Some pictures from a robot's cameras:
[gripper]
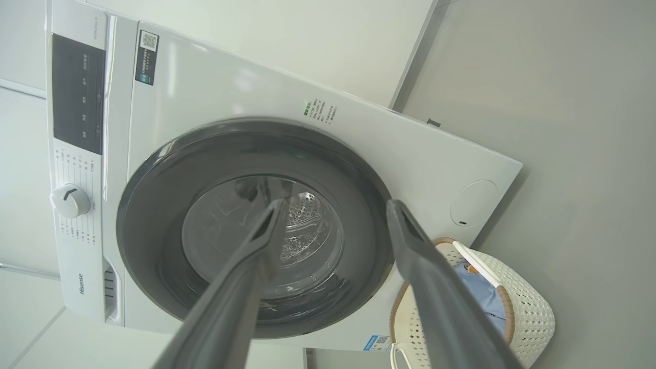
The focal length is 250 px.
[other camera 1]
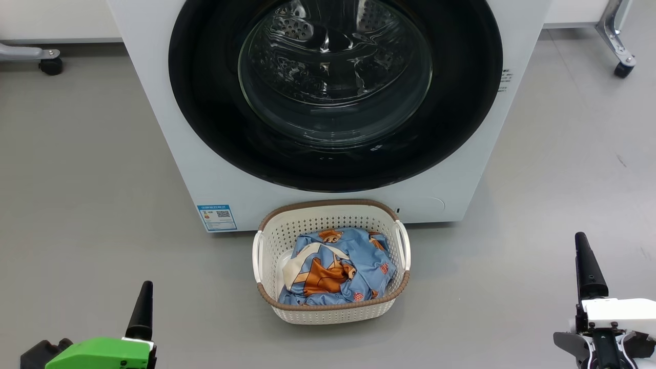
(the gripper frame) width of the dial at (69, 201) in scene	2.2 inches
